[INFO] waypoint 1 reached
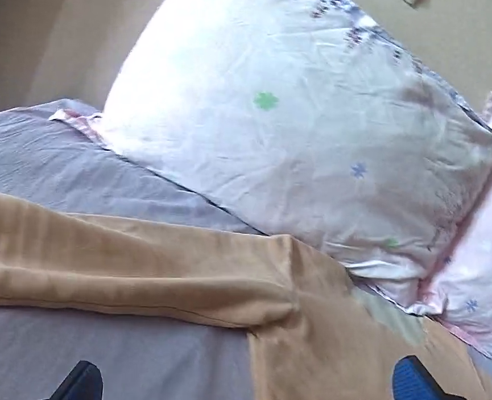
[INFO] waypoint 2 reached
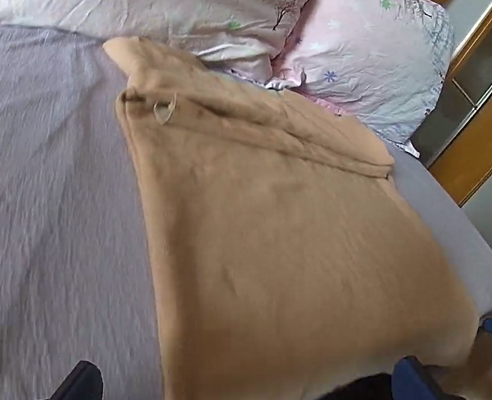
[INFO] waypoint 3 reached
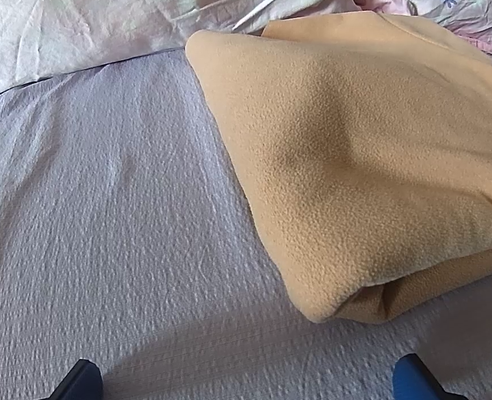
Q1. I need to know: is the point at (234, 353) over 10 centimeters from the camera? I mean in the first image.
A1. yes

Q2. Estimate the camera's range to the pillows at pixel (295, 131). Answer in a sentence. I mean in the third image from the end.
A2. The distance between the lens and the pillows at pixel (295, 131) is 40.4 centimeters.

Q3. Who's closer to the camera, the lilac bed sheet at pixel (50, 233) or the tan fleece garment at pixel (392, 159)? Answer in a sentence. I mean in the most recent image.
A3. Between the lilac bed sheet at pixel (50, 233) and the tan fleece garment at pixel (392, 159), the one more in the foreground is the tan fleece garment.

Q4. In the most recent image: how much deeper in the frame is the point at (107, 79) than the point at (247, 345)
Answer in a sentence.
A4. The distance from the camera to the point at (107, 79) exceeds that to the point at (247, 345) by 16.5 centimeters.

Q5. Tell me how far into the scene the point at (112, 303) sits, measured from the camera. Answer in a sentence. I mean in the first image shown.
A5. The distance from the camera to the point at (112, 303) is 20.0 centimeters.

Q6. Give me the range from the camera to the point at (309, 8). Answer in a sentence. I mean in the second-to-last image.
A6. The distance from the camera to the point at (309, 8) is 59.7 centimeters.

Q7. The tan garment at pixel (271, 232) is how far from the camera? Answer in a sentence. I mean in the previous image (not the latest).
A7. From where the picture was taken, the tan garment at pixel (271, 232) is about 26.0 centimeters away.

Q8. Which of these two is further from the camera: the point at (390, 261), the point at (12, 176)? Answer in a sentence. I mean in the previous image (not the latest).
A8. Depth comparison of the point at (390, 261) and the point at (12, 176): the farther is the point at (390, 261).

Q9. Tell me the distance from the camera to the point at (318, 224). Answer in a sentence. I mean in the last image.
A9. The camera sees the point at (318, 224) at a depth of 10.1 centimeters.

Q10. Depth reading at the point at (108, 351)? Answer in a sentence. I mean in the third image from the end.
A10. The range from the camera to the point at (108, 351) is 18.0 centimeters.

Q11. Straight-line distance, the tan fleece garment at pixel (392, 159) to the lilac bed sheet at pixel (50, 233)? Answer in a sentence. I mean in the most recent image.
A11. The estimated distance from the lilac bed sheet at pixel (50, 233) to the tan fleece garment at pixel (392, 159) is 16.0 centimeters.

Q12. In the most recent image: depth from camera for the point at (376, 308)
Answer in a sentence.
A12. Relative to the camera, the point at (376, 308) sits at a depth of 11.7 centimeters.

